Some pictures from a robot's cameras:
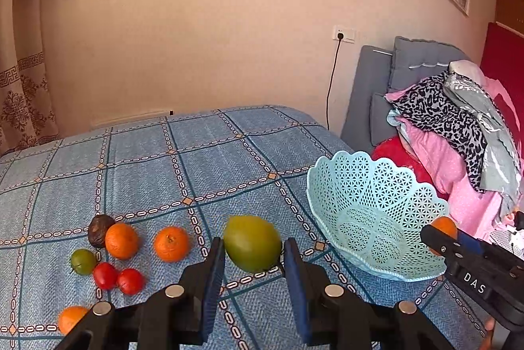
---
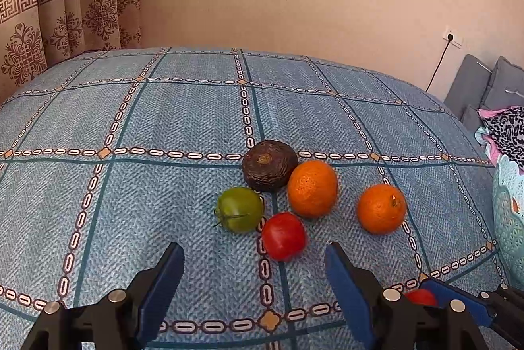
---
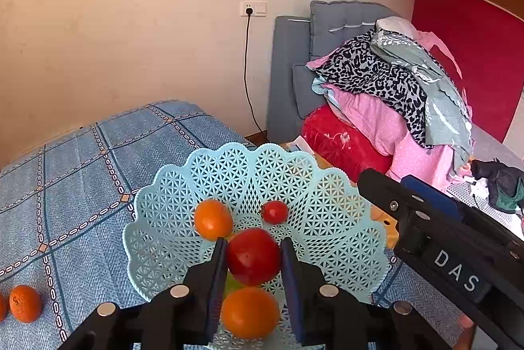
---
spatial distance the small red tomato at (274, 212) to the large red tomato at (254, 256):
13.8cm.
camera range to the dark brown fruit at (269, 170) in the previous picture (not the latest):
17.1cm.
